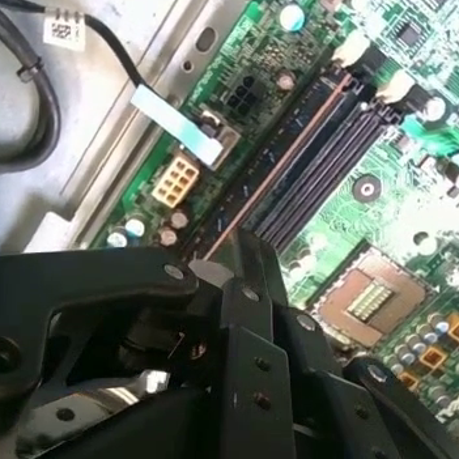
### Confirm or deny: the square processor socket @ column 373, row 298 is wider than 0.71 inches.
Yes

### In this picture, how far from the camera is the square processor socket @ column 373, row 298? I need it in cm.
23.7

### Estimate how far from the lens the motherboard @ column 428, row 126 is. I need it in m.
0.201

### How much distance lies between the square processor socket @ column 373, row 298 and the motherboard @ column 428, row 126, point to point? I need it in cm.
7.9

